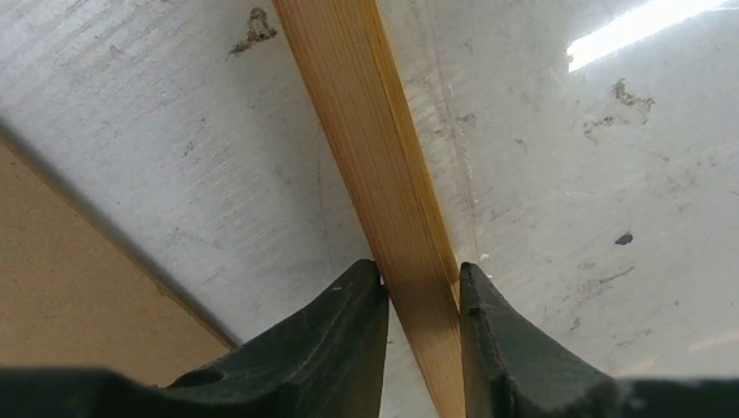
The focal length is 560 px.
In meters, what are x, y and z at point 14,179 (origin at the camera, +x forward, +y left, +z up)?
(0.129, 0.075, 0.006)

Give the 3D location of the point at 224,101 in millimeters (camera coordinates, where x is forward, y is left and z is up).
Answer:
(130, 32, 24)

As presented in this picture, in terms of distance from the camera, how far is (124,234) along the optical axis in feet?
0.465

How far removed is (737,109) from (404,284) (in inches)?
4.29

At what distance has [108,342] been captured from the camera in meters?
0.152

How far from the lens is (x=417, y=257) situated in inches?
5.57

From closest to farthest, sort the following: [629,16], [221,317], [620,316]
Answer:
[629,16]
[221,317]
[620,316]

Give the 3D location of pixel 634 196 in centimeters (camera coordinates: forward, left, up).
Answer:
(16.0, -7.9, 0.4)

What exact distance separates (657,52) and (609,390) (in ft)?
0.444

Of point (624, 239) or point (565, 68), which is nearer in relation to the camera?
point (565, 68)

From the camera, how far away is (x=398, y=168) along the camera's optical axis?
0.131m

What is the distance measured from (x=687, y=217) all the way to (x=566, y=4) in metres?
0.082

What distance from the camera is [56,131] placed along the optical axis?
0.422 ft

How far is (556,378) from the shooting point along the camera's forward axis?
7.1 cm

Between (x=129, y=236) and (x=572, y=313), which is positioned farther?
(x=572, y=313)

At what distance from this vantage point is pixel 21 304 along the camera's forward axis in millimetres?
143

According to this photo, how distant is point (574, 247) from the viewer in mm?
165

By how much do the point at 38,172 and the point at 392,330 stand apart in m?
0.098

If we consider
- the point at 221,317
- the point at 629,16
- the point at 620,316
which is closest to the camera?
the point at 629,16

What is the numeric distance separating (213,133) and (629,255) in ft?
0.417

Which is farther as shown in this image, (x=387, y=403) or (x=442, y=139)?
(x=387, y=403)

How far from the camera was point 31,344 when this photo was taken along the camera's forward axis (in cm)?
14.8

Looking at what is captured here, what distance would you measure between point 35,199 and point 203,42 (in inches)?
2.00
